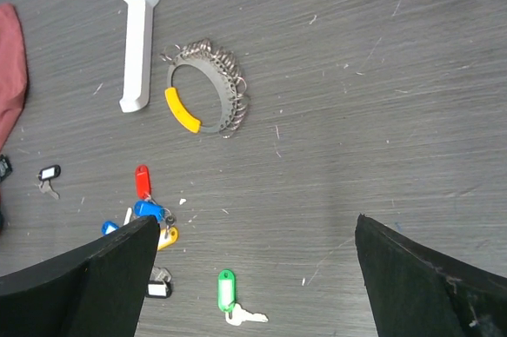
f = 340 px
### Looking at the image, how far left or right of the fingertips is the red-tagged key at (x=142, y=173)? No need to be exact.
Left by 16 centimetres.

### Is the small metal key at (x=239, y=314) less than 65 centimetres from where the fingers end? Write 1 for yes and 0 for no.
1

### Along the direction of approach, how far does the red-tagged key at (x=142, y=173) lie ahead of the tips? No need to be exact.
23 centimetres.

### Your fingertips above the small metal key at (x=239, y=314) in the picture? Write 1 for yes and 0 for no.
1.

